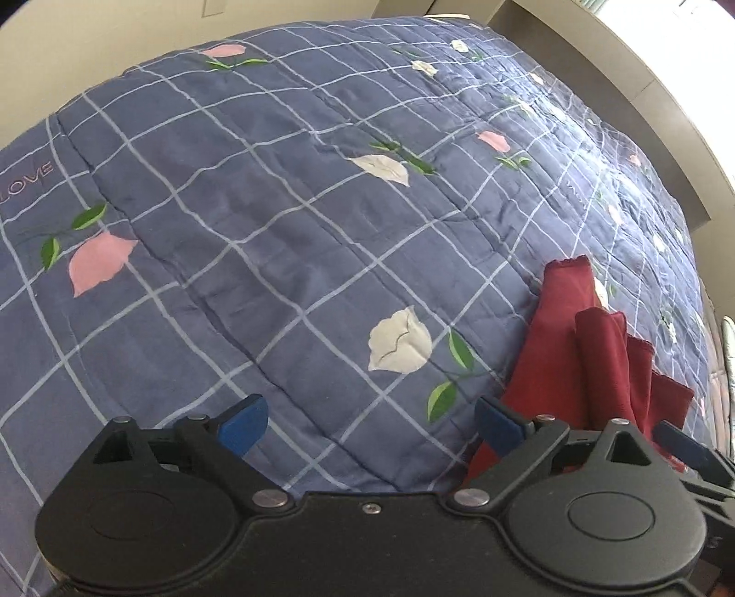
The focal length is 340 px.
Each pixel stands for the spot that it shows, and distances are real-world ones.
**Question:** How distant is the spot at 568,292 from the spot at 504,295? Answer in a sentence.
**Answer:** The distance separating the spot at 504,295 and the spot at 568,292 is roughly 61 millimetres.

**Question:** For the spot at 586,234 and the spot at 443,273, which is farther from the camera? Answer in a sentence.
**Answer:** Of the spot at 586,234 and the spot at 443,273, the more distant from the viewpoint is the spot at 586,234.

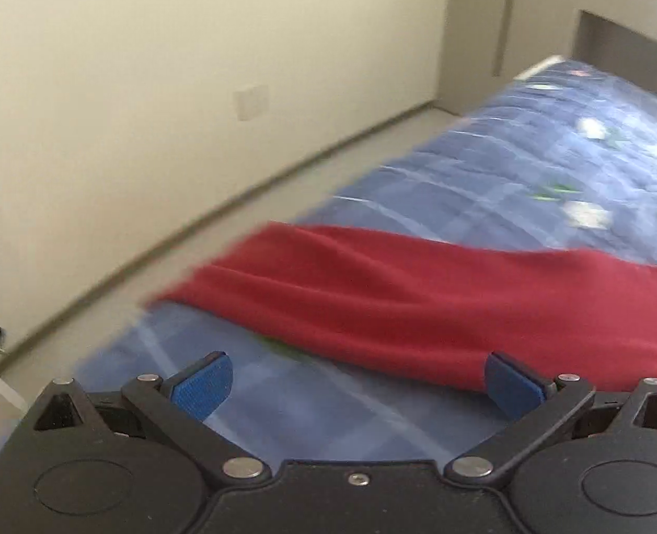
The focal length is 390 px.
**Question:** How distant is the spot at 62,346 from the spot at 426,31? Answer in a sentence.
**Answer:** The distance separating the spot at 426,31 and the spot at 62,346 is roughly 1672 millimetres.

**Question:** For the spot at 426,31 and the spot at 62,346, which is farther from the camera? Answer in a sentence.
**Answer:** Of the spot at 426,31 and the spot at 62,346, the more distant from the viewpoint is the spot at 426,31.

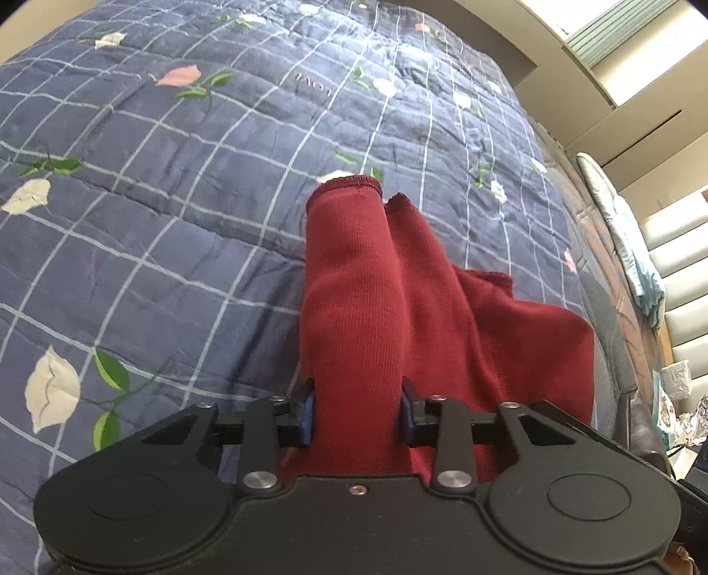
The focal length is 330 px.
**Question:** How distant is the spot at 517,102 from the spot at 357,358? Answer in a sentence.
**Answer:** The distance separating the spot at 357,358 and the spot at 517,102 is roughly 933 millimetres.

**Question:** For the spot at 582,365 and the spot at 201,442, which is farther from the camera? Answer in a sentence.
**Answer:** Of the spot at 582,365 and the spot at 201,442, the more distant from the viewpoint is the spot at 582,365.

